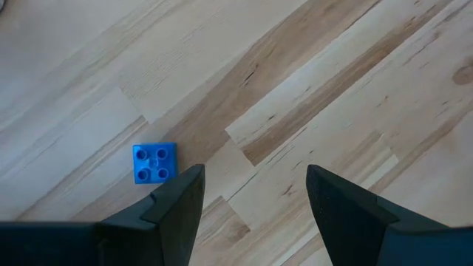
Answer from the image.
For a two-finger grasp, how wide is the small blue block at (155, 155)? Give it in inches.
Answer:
1.3 in
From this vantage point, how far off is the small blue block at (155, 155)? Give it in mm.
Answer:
189 mm
